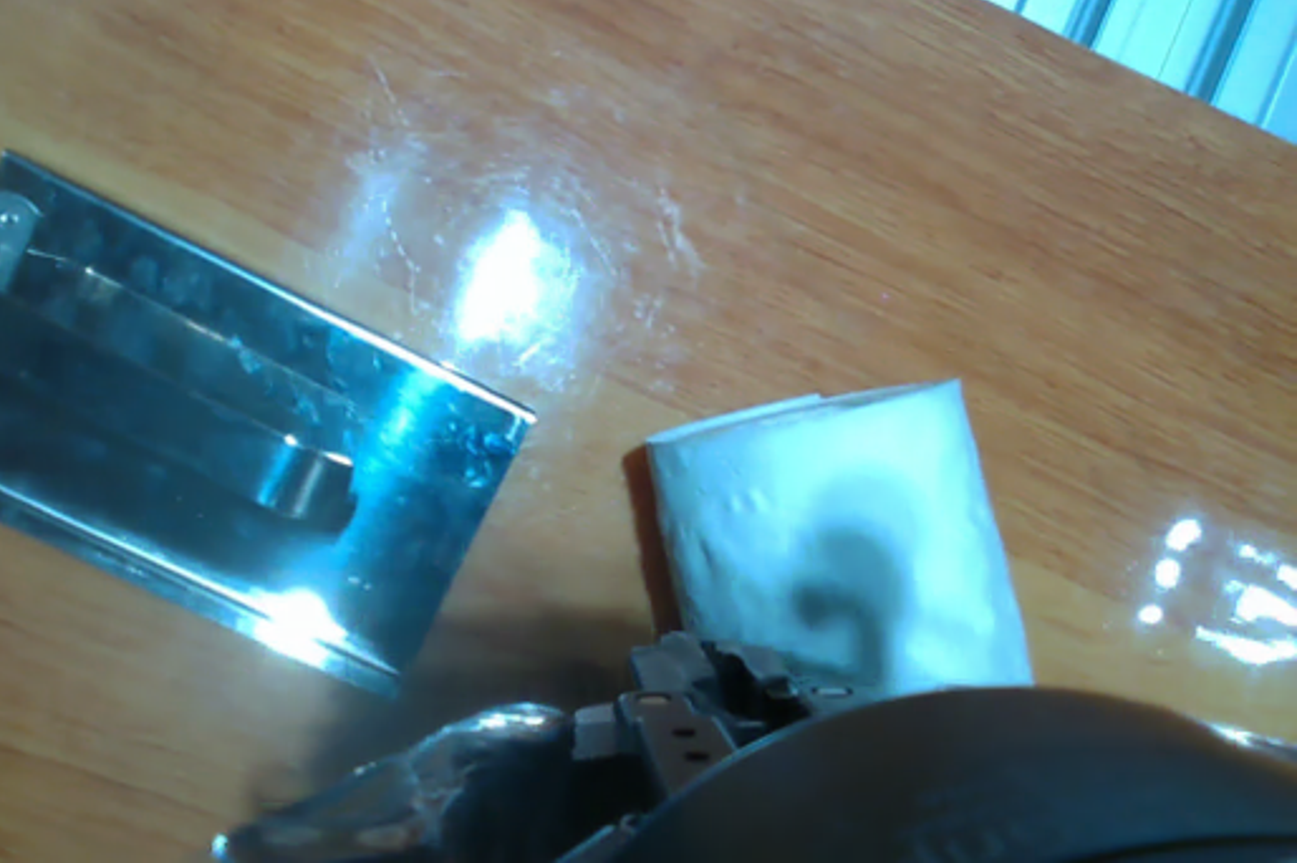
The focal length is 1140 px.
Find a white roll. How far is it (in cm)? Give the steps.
Location: (833, 546)
Opposite edges: (677, 595), (992, 522)
Apparent span = sqrt((992 - 677)^2 + (595 - 522)^2) = 323 px
Actual span: about 8.3 cm
Depth = focal length * actual span / apparent span = 1140 * 8.3 / 323 = 29.3 cm
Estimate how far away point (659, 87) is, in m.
0.373
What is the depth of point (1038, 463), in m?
0.376
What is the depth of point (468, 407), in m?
0.366
